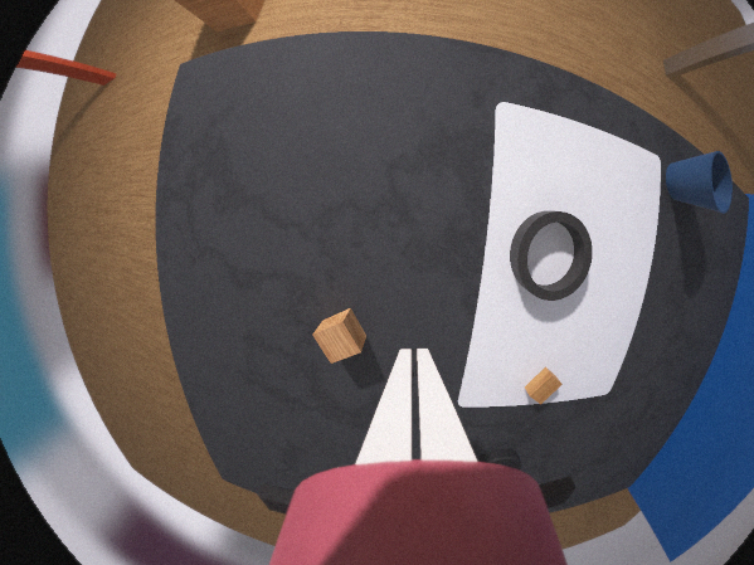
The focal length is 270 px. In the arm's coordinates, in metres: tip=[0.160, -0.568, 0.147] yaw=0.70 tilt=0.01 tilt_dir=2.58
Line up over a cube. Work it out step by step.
Cube: at (340, 336)
Going straight down, the gripper lands at: (412, 286)
Offset right in the picture ≈ -0.077 m
Offset up in the picture ≈ -0.041 m
Picture right, in the arm's axes = (cos(yaw), sin(yaw)) = (cos(0.70), sin(0.70)) = (0.765, 0.644)
Picture up, in the arm's axes = (-sin(yaw), cos(yaw)) = (-0.644, 0.765)
Move = offset right * picture right + offset up * picture up = -0.077 * (0.765, 0.644) + (-0.041) * (-0.644, 0.765) = (-0.033, -0.081) m
New position = tip + move = (0.160, -0.568) + (-0.033, -0.081) = (0.127, -0.649) m
Distance to move = sqrt((-0.033)^2 + (-0.081)^2) = 0.087 m
Lined up already (within 0.02 m)? 0.087 >= 0.02, so no
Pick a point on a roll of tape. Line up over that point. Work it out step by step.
Roll of tape: at (577, 263)
Going straight down, the gripper lands at: (412, 286)
Offset right in the picture ≈ 0.194 m
Offset up in the picture ≈ 0.022 m
Picture right, in the arm's axes = (cos(yaw), sin(yaw)) = (cos(0.70), sin(0.70)) = (0.765, 0.644)
Picture up, in the arm's axes = (-sin(yaw), cos(yaw)) = (-0.644, 0.765)
Move = offset right * picture right + offset up * picture up = 0.194 * (0.765, 0.644) + 0.022 * (-0.644, 0.765) = (0.134, 0.142) m
New position = tip + move = (0.160, -0.568) + (0.134, 0.142) = (0.294, -0.426) m
Distance to move = sqrt(0.134^2 + 0.142^2) = 0.195 m
Lined up already (within 0.02 m)? 0.195 >= 0.02, so no
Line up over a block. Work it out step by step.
Block: at (543, 385)
Going straight down, the gripper lands at: (412, 286)
Offset right in the picture ≈ 0.166 m
Offset up in the picture ≈ -0.136 m
Picture right, in the arm's axes = (cos(yaw), sin(yaw)) = (cos(0.70), sin(0.70)) = (0.765, 0.644)
Picture up, in the arm's axes = (-sin(yaw), cos(yaw)) = (-0.644, 0.765)
Move = offset right * picture right + offset up * picture up = 0.166 * (0.765, 0.644) + (-0.136) * (-0.644, 0.765) = (0.215, 0.003) m
New position = tip + move = (0.160, -0.568) + (0.215, 0.003) = (0.375, -0.565) m
Distance to move = sqrt(0.215^2 + 0.003^2) = 0.215 m
Lined up already (within 0.02 m)? 0.215 >= 0.02, so no
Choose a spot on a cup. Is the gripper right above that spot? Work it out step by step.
Cup: at (690, 186)
Going straight down, the gripper lands at: (412, 286)
Offset right in the picture ≈ 0.382 m
Offset up in the picture ≈ 0.131 m
Picture right, in the arm's axes = (cos(yaw), sin(yaw)) = (cos(0.70), sin(0.70)) = (0.765, 0.644)
Picture up, in the arm's axes = (-sin(yaw), cos(yaw)) = (-0.644, 0.765)
Move = offset right * picture right + offset up * picture up = 0.382 * (0.765, 0.644) + 0.131 * (-0.644, 0.765) = (0.208, 0.346) m
New position = tip + move = (0.160, -0.568) + (0.208, 0.346) = (0.368, -0.222) m
Distance to move = sqrt(0.208^2 + 0.346^2) = 0.404 m
Lined up (within 0.02 m)? 0.404 >= 0.02, so no
